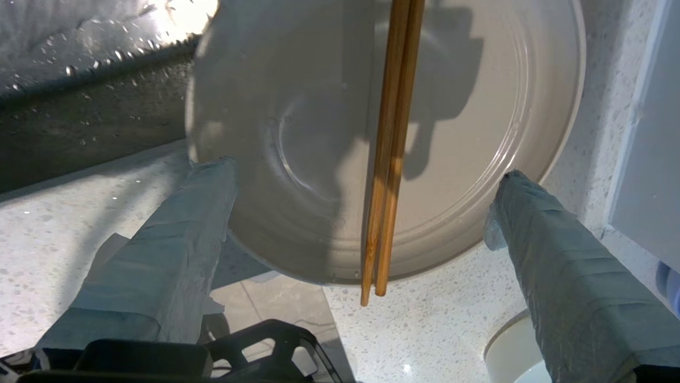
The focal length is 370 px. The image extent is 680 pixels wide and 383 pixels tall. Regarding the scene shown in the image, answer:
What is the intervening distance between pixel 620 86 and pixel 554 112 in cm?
3.1

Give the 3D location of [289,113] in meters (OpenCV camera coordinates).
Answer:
(-0.027, -0.041, 0.194)

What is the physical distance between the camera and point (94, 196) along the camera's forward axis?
0.198 m

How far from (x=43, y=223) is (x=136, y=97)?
19.5 cm

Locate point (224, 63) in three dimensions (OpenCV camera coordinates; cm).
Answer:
(-5.1, -5.7, 16.4)

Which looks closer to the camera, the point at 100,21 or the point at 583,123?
the point at 583,123

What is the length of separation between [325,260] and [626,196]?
0.184 m

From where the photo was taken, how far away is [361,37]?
18.4 cm

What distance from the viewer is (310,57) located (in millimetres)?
183

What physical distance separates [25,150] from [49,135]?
30 millimetres

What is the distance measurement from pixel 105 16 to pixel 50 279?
23.8cm

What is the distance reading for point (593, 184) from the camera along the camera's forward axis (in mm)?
222

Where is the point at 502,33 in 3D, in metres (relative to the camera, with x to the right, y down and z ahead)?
(0.085, -0.083, 0.195)

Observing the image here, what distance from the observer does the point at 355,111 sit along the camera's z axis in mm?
202

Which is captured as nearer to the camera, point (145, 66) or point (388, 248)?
point (388, 248)

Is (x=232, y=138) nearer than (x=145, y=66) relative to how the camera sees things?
Yes

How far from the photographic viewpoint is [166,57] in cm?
34.4

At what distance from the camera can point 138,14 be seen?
1.071ft

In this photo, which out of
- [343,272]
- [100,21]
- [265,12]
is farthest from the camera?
[100,21]

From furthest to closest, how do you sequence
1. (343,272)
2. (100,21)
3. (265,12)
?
(100,21) → (343,272) → (265,12)

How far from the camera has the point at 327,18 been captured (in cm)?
17.6

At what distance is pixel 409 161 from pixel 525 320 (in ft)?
0.739

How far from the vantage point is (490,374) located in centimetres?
35.1
